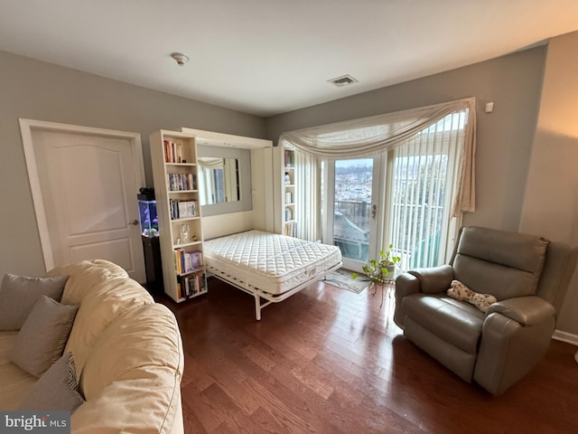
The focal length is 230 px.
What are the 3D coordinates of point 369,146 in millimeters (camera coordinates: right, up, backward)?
(1038, 899, -3000)

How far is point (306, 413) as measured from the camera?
1.48 m

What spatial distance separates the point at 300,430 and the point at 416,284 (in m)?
1.44

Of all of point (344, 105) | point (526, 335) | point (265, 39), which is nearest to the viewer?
point (526, 335)

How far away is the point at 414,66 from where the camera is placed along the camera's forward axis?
2.39 meters

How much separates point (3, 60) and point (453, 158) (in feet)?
14.3

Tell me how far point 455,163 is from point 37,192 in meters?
4.28

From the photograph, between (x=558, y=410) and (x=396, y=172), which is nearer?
(x=558, y=410)

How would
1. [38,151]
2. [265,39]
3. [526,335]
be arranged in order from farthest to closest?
1. [38,151]
2. [265,39]
3. [526,335]

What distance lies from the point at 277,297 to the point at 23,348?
166 centimetres

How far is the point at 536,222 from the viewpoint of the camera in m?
2.08

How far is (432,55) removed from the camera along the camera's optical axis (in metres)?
2.18

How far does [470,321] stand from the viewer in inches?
64.7

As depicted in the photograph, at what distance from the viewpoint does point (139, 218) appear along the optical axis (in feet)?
10.0

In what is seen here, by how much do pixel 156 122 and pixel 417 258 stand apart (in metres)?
3.72

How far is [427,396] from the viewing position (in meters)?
1.59

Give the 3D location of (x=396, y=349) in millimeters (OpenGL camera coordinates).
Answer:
(924, -1142, -2016)

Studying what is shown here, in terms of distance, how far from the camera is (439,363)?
6.04 ft

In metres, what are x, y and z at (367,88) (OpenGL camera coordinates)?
(0.99, 1.63, -2.96)

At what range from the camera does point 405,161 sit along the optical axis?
2.90 meters

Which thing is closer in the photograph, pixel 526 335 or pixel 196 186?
pixel 526 335

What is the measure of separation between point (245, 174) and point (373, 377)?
3255mm

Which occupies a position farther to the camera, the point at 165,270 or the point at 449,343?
the point at 165,270
